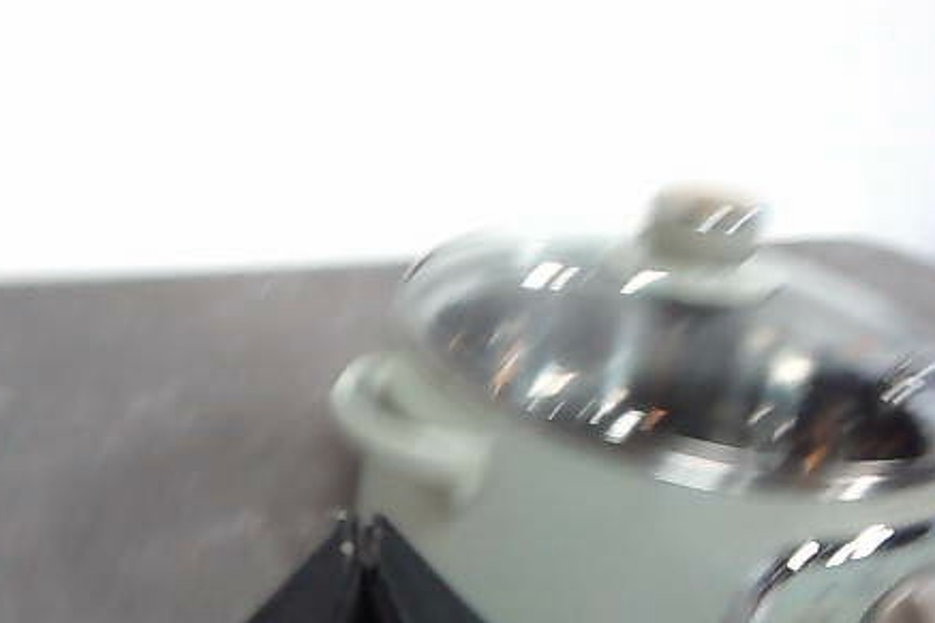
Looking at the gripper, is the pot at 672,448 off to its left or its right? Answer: right
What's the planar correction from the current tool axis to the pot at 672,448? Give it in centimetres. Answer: right 10.0 centimetres, then down 7.0 centimetres
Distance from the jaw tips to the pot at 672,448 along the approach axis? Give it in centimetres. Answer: 18.1 centimetres
